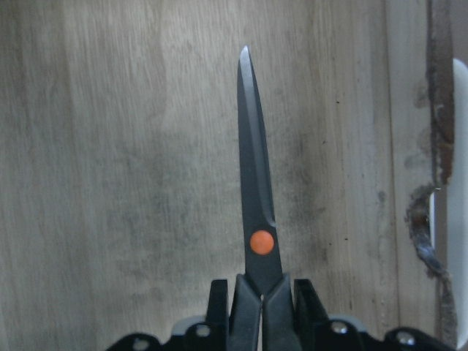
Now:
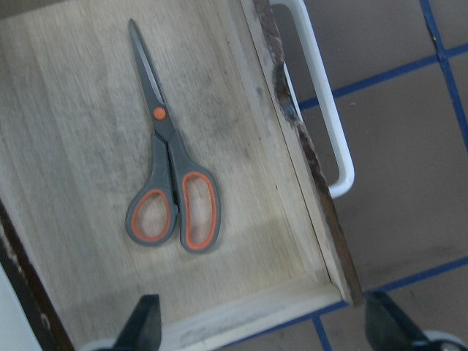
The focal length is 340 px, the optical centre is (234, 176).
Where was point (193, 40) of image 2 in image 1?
[293, 89]
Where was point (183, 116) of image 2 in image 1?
hidden
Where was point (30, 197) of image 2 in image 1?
[17, 260]
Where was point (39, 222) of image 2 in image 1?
[23, 297]
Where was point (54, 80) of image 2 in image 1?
[87, 104]
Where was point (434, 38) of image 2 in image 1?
out of view
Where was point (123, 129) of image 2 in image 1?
[169, 192]
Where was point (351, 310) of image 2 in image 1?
out of view
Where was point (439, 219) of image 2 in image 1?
out of view
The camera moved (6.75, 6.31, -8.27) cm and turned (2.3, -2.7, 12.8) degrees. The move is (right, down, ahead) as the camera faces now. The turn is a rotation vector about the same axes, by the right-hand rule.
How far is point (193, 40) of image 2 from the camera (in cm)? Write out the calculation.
In image 1: (293, 89)
Lens distortion: small
Without the rotation = (293, 89) rotated by (-2.3, 2.7, -12.8) degrees = (290, 90)
Disparity in x = 290 - 193 = 97 px
Pixels from centre = 290 - 234 = 56 px
Depth = (focal length * move right - pixels from centre * move ahead) / disparity = (340 * 6.75 - 56 * (-8.27)) / 97 = (2295 - (-463.12)) / 97 = 2758.12 / 97 = 28.4 cm
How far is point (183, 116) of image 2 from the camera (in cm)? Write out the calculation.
In image 1: hidden, so can't triangulate
Depth by eye ≈ 28.6 cm
